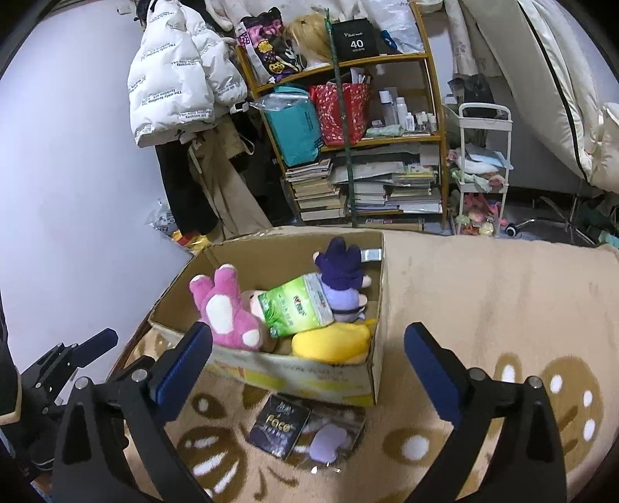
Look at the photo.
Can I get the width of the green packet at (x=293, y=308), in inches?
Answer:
2 in
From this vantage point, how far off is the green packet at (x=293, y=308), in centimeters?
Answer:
23 cm
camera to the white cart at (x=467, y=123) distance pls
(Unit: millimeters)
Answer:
512 mm
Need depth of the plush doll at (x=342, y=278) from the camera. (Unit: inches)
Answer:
9 in
